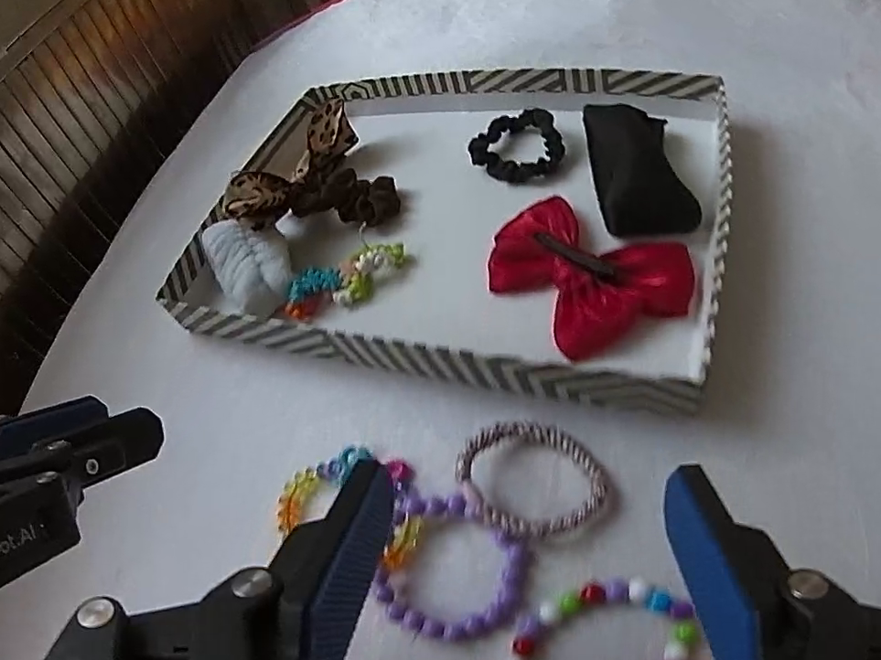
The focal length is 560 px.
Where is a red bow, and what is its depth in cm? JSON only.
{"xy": [607, 292], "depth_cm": 26.8}
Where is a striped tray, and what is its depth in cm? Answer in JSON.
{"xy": [561, 382], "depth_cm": 23.7}
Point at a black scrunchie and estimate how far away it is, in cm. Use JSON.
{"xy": [536, 118], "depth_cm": 34.8}
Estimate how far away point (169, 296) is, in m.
0.31
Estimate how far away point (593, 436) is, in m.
0.24
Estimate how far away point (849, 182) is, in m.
0.30
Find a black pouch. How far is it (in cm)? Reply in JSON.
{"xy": [642, 196], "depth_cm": 28.0}
